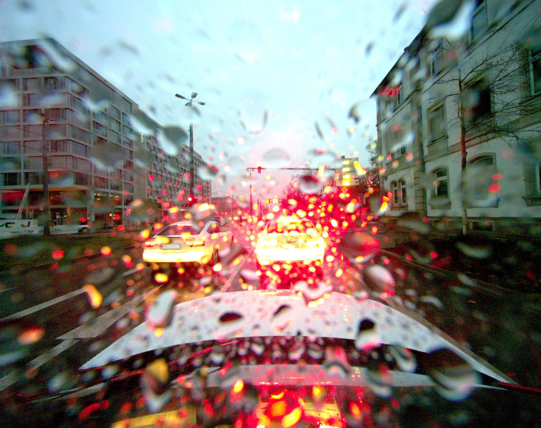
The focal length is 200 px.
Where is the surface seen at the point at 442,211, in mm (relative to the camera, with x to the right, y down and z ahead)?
(9921, -91, 11942)

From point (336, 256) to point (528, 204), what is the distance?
8.89 m

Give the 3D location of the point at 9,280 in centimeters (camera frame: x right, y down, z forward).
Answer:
(-693, 176, 529)

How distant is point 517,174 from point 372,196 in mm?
7941

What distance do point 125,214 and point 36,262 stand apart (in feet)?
188

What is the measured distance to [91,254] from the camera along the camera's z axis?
774 centimetres

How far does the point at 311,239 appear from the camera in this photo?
4.99 m

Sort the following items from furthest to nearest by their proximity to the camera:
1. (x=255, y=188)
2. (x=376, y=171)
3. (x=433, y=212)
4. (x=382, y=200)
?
(x=255, y=188) → (x=382, y=200) → (x=376, y=171) → (x=433, y=212)

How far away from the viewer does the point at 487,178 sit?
905 cm

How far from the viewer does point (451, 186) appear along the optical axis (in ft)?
36.6

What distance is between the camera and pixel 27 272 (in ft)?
18.7

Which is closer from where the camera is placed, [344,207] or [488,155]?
[488,155]

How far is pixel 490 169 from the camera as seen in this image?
931 cm

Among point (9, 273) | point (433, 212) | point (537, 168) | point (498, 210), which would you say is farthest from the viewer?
point (433, 212)

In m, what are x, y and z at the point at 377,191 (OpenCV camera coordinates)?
(7.90, -1.59, 15.54)

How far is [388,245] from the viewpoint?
852cm

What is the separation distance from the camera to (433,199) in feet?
41.1

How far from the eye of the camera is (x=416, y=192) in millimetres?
13627

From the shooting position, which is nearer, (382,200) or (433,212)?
(433,212)

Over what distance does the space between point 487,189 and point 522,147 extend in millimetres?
1863

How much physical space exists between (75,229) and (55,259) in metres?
24.4

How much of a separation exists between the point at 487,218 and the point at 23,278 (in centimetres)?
1712
